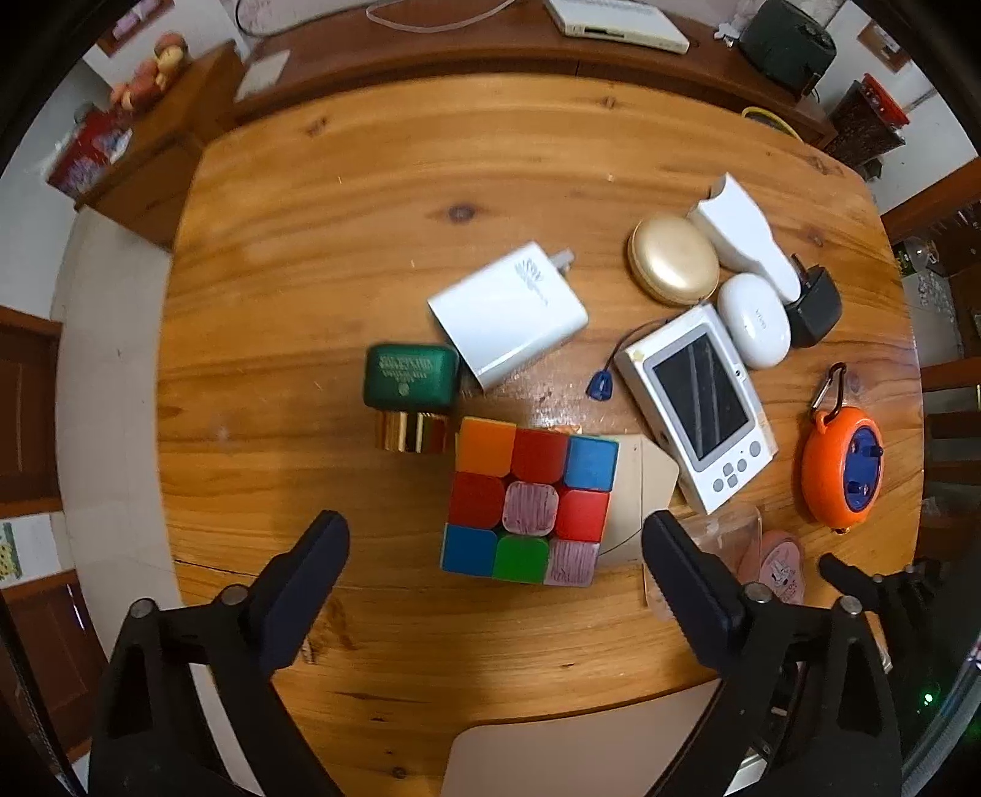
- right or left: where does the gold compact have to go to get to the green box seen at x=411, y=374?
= left
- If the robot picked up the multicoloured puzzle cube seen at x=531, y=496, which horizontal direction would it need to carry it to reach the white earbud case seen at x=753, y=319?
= right
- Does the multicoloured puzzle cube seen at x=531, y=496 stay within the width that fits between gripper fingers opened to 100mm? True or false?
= True.
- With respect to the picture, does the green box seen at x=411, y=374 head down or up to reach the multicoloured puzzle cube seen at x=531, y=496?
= down
